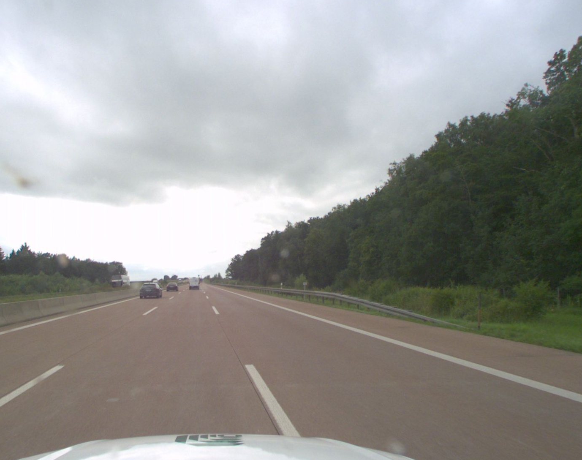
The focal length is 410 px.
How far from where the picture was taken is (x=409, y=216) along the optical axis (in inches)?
2531

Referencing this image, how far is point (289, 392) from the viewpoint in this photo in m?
5.46

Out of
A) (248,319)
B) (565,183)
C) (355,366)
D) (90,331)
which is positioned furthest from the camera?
(565,183)

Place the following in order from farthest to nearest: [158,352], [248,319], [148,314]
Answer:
[148,314] → [248,319] → [158,352]

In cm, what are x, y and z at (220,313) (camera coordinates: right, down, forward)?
(-343, 392, 1901)

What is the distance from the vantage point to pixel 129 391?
17.0ft

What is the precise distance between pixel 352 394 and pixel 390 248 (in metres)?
62.3

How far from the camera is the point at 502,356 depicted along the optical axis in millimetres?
8818

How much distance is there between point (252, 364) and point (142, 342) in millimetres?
3833

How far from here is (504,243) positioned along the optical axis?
4484 centimetres

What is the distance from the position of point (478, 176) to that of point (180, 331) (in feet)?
178

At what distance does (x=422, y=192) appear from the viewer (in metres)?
63.6

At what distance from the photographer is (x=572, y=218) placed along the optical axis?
123ft

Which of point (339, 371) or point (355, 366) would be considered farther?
point (355, 366)

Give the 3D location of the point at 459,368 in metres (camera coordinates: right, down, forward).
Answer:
(2.72, 2.34, 7.45)

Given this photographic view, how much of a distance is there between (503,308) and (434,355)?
675 inches

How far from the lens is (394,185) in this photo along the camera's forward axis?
74606 mm

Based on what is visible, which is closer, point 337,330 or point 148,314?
point 337,330

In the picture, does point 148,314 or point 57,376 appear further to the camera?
point 148,314

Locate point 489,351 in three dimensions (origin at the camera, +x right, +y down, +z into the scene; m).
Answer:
(3.94, 2.53, 9.28)

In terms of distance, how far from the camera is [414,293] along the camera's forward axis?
3316 centimetres

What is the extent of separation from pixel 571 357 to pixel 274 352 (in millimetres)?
5461

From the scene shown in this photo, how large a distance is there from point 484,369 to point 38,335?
36.3 feet
